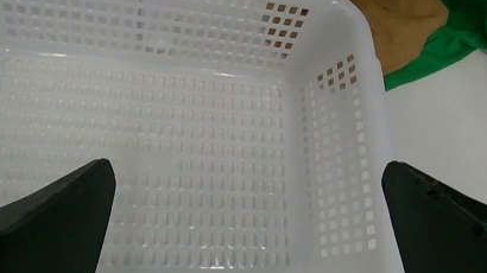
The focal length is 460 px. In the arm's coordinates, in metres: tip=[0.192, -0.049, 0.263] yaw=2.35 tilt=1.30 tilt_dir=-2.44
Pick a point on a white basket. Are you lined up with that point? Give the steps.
White basket: pixel (33, 58)
Spot straight below the gripper: (163, 262)
Error right in the image ~ -0.130 m
Error up in the image ~ 0.166 m
Image right, in the arm's axes = (cos(yaw), sin(yaw)) = (cos(2.35), sin(2.35)) = (-0.703, 0.711)
Image up, in the arm's axes = (-sin(yaw), cos(yaw)) = (-0.711, -0.703)
Move = error right * image right + error up * image up = -0.130 * (-0.703, 0.711) + 0.166 * (-0.711, -0.703) = (-0.027, -0.209) m
Goal = tip + move = (0.192, -0.049) + (-0.027, -0.209) = (0.165, -0.258) m
Length of the move = sqrt((-0.027)**2 + (-0.209)**2) = 0.211 m
Lined up (within 0.02 m)? 0.211 >= 0.02, so no
